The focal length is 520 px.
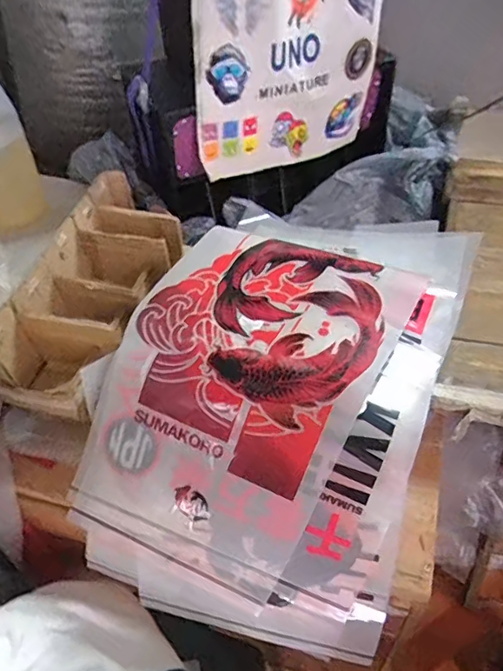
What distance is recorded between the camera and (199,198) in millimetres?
859

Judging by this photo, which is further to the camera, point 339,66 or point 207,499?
point 339,66

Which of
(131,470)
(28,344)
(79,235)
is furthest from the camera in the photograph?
(79,235)

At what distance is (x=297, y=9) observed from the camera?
0.732 meters

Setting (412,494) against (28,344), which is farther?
(28,344)

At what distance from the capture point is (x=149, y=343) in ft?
1.842

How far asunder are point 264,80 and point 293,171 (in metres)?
0.152

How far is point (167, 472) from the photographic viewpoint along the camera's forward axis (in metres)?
0.554

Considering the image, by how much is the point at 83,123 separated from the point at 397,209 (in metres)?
0.604

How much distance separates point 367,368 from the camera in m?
0.521

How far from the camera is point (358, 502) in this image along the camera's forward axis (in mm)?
501

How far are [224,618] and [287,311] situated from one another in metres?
0.347

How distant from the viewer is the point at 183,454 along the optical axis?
1.798 ft

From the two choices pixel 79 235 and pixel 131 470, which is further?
pixel 79 235

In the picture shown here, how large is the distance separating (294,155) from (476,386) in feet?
1.566

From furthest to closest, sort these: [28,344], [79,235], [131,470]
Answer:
[79,235], [28,344], [131,470]

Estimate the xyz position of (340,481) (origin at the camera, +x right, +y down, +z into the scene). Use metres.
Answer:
(0.088, 0.146, 0.506)

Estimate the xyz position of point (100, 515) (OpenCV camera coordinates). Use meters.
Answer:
(-0.172, 0.205, 0.568)

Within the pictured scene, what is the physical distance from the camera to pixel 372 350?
21.13 inches

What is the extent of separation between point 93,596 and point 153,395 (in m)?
0.282

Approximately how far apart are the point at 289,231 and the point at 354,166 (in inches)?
5.73

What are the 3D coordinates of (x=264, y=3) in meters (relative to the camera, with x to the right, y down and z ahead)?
(0.015, -0.406, 0.702)

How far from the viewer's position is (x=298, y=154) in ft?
2.851
